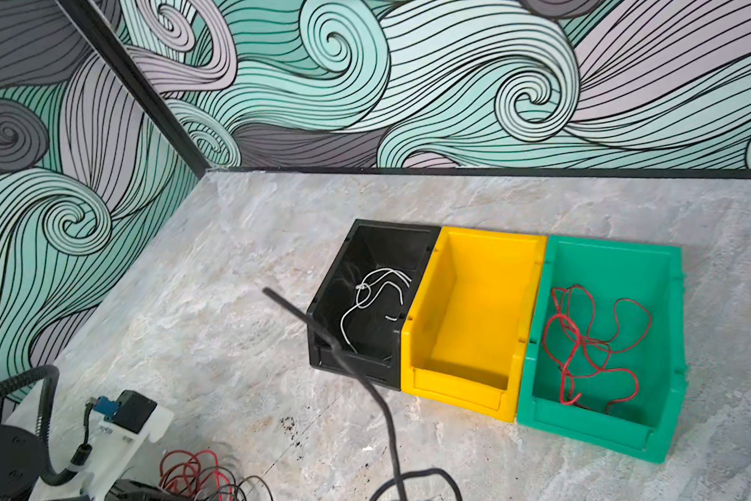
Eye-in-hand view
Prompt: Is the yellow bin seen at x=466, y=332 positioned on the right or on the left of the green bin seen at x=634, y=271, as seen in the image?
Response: left

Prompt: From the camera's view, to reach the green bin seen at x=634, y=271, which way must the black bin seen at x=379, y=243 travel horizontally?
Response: right

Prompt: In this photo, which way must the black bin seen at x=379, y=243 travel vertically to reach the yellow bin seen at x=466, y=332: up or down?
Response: down

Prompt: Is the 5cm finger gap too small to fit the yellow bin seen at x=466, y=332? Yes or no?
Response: Yes.

